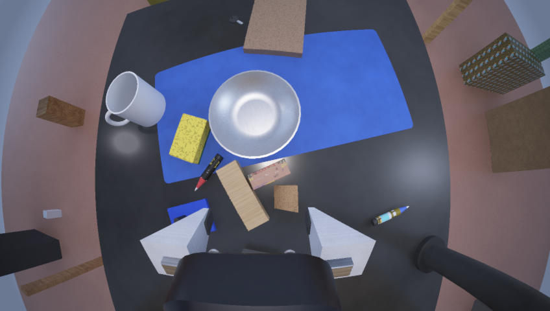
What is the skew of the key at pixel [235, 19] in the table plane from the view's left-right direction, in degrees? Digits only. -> 39
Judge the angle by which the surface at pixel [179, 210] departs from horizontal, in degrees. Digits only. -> 0
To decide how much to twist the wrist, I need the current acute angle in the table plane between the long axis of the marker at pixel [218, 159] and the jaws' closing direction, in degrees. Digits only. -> 52
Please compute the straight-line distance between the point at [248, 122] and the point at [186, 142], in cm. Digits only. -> 12.5
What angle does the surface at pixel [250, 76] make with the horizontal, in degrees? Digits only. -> 55
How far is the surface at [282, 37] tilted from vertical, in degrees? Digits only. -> 90
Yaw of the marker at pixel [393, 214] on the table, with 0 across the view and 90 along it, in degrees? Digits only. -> 17
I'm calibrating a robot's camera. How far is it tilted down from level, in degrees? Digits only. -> 84
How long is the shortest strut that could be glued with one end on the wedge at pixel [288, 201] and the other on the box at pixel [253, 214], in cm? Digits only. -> 1.7
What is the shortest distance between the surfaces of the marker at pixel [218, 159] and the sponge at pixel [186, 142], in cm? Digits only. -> 2.0
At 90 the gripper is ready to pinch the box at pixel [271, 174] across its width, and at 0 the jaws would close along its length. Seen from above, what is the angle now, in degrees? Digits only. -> 23
